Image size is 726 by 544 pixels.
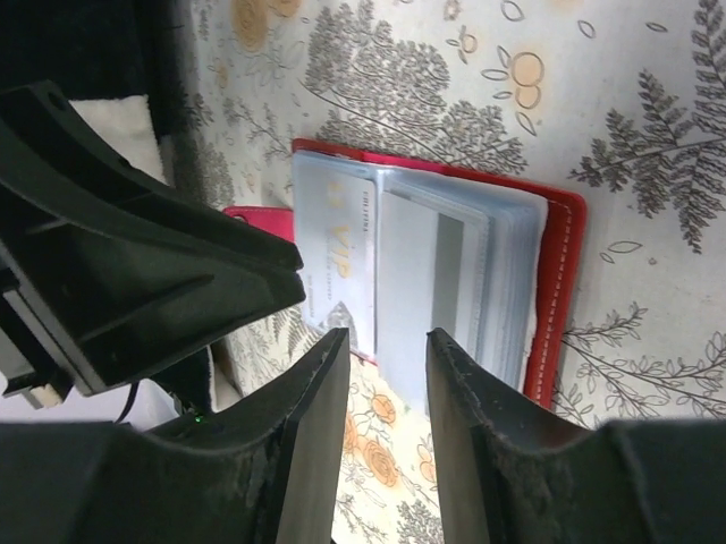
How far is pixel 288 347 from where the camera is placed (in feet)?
1.080

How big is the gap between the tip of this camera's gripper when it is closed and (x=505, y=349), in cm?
4.3

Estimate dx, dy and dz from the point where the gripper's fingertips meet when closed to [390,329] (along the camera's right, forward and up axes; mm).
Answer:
(5, 60, -4)

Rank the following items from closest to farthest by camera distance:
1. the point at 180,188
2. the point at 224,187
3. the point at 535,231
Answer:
the point at 535,231 < the point at 224,187 < the point at 180,188

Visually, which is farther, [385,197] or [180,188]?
[180,188]

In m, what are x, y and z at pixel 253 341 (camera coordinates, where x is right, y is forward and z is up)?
(-0.082, 0.375, -0.053)

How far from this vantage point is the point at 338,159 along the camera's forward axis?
0.726ft

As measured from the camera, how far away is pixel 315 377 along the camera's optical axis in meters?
0.101

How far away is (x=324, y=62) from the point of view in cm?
22.2

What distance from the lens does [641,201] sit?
0.423 ft

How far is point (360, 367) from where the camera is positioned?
0.264 meters

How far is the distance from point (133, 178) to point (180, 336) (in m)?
0.065

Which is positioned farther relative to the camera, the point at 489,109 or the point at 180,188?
the point at 180,188

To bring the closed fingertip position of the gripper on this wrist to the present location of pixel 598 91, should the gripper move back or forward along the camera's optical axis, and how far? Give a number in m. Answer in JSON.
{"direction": "back", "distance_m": 0.018}

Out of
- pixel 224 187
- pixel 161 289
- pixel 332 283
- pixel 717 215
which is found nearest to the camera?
pixel 717 215

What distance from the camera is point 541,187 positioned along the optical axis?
0.150 m

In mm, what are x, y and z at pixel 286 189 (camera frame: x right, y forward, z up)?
(-42, 278, 46)

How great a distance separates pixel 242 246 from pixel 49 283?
0.231 feet

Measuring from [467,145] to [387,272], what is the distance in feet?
0.198

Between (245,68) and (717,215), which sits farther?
(245,68)

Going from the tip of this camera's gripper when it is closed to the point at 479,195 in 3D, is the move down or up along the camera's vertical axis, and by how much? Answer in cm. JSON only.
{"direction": "up", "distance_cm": 4.5}

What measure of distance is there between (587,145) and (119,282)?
0.160 meters

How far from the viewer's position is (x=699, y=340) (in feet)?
0.411

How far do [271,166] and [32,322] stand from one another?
155 mm

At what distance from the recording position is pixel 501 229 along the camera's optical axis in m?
0.148

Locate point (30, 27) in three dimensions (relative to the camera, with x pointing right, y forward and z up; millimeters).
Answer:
(-179, 274, 132)

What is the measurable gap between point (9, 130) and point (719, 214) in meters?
0.201
